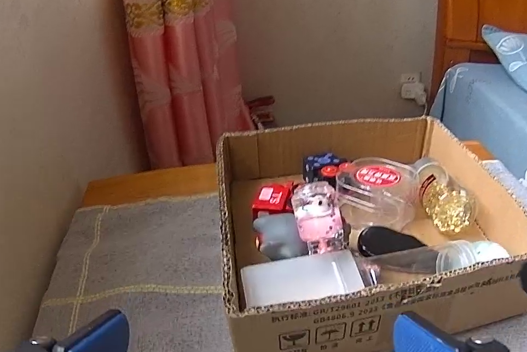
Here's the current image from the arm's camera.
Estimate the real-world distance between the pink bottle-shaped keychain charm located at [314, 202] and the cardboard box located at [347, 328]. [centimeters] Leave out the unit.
9.6
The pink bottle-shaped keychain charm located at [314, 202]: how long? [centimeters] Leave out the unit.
5.2
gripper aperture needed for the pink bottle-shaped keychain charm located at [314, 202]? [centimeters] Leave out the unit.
3.4
